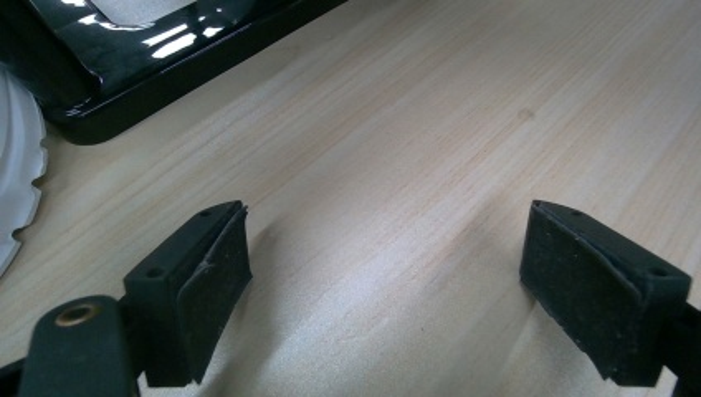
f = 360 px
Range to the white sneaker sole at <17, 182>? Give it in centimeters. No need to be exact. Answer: Depth: 10 cm.
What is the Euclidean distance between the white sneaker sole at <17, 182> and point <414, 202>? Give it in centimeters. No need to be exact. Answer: I get 12 cm.
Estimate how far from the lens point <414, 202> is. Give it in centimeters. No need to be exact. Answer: About 11 cm.
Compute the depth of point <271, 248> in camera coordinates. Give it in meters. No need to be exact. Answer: The depth is 0.11 m.
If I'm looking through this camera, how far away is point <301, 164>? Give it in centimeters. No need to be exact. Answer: Somewhere near 12 cm.
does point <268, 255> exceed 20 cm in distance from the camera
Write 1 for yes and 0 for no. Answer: 0
